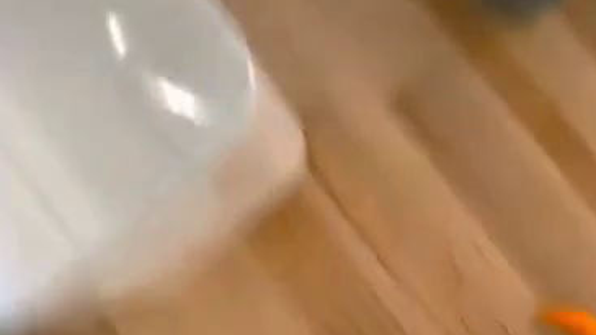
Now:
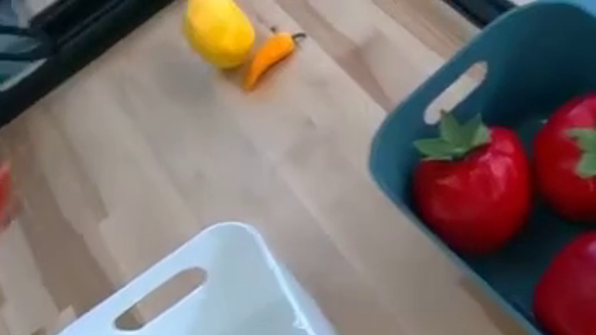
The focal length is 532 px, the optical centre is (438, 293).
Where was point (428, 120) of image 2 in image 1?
out of view
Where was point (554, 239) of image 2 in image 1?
out of view
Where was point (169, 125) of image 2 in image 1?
out of view
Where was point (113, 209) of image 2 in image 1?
out of view
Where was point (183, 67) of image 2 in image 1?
out of view
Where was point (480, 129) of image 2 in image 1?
out of view
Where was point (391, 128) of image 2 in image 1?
out of view
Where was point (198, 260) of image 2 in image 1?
out of view
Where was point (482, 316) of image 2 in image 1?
out of view
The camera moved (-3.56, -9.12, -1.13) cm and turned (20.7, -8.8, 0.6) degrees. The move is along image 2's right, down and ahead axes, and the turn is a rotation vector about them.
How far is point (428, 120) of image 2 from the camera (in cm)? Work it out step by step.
Match in image 1: out of view, so can't triangulate
Depth ≈ 29.9 cm
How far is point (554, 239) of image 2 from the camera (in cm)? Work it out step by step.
Match in image 1: out of view, so can't triangulate
Depth ≈ 31.0 cm
